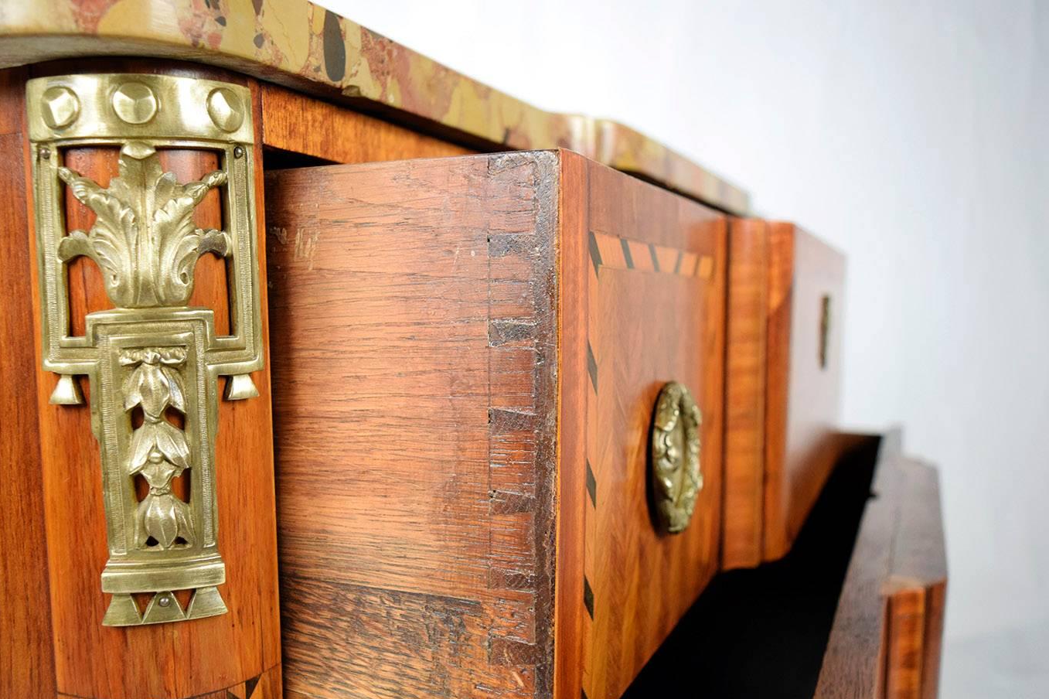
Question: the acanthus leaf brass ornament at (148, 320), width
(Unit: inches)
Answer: Close to 2.4 inches.

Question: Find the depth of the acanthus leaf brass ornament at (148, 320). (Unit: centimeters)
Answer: Close to 41.0 centimeters.

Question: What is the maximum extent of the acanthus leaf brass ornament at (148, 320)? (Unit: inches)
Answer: Around 6.1 inches long.

